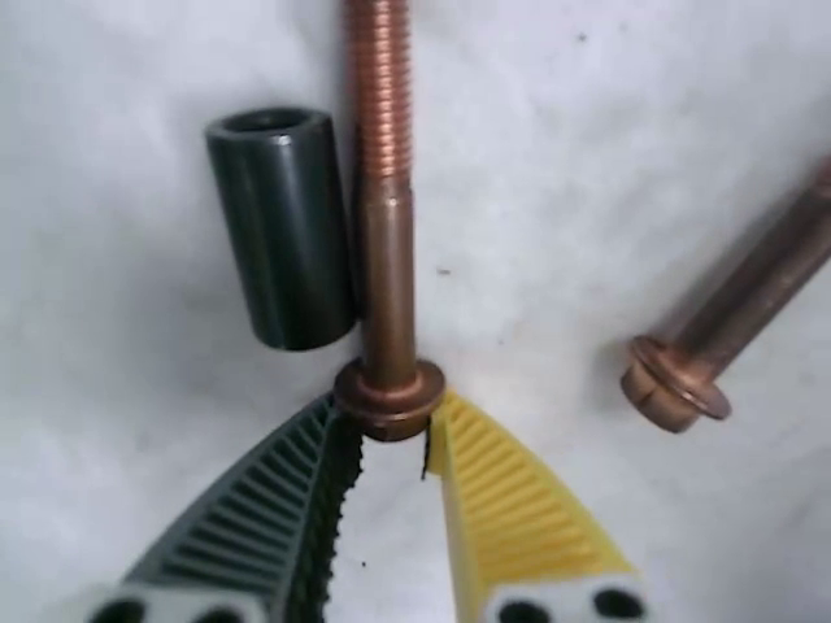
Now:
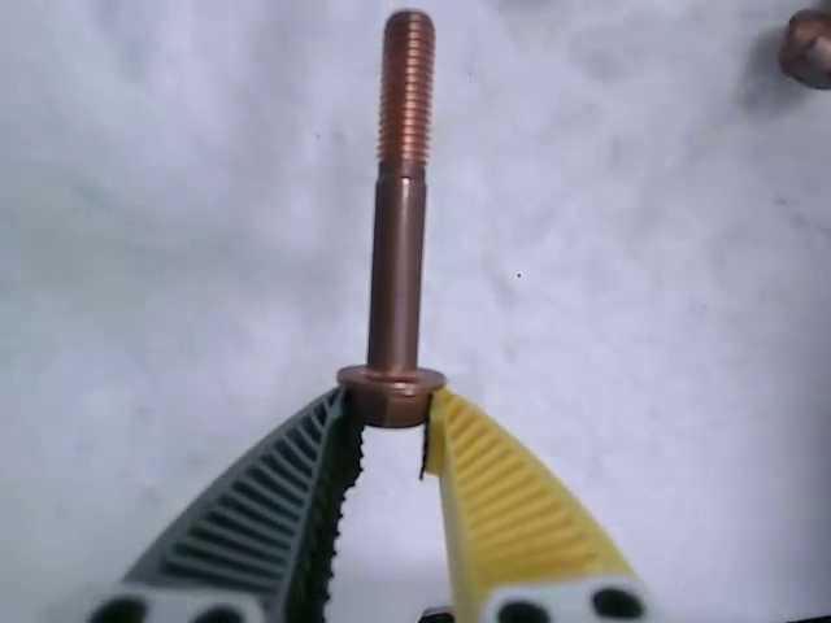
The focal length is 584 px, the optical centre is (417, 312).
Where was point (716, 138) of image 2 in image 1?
[566, 434]
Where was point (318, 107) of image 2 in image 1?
[94, 434]
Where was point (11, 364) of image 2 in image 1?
out of view
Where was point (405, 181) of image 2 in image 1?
moved
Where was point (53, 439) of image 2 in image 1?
out of view
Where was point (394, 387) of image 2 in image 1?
moved
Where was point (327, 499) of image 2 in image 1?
on the gripper
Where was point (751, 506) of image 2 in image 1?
out of view
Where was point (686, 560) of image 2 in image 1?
out of view
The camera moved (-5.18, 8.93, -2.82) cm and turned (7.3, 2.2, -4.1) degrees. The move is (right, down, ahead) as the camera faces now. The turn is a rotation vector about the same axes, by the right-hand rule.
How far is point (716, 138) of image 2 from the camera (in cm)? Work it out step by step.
In image 1: (566, 434)
Lens distortion: small
With the camera's turn undone = (566, 434) rotated by (-7.3, -2.2, 4.1) degrees = (535, 523)
Shift in y = 523 − 138 = 385 px
Pixels from centre = 523 − 312 = 211 px
Depth = (focal length × move down − pixels from centre × move ahead) ÷ shift = (584 × 8.93 − 211 × (-2.82)) ÷ 385 = (5215.12 − (-595.02)) ÷ 385 = 5810.14 ÷ 385 = 15.1 cm
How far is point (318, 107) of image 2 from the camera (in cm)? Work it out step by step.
In image 1: (94, 434)
Lens distortion: small
With the camera's turn undone = (94, 434) rotated by (-7.3, -2.2, 4.1) degrees = (41, 492)
Shift in y = 492 − 107 = 385 px
Pixels from centre = 492 − 312 = 180 px
Depth = (focal length × move down − pixels from centre × move ahead) ÷ shift = (584 × 8.93 − 180 × (-2.82)) ÷ 385 = (5215.12 − (-507.6)) ÷ 385 = 5722.72 ÷ 385 = 14.9 cm
